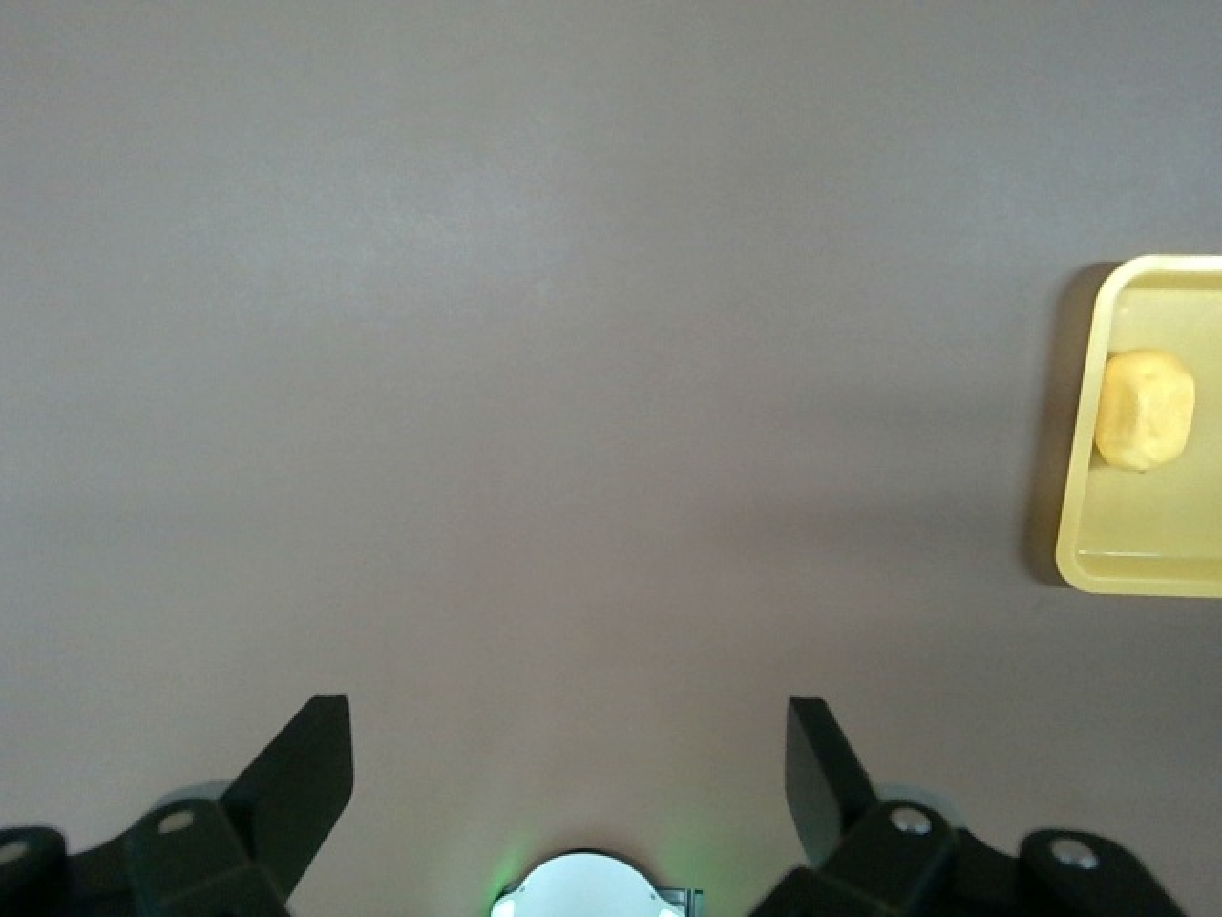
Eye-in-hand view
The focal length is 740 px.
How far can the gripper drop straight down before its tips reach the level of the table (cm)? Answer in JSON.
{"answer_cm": 45.0}
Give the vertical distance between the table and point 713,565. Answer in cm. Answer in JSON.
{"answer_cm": 0.0}
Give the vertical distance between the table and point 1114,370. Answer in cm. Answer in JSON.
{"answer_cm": 2.4}
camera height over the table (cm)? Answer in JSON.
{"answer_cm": 59.8}
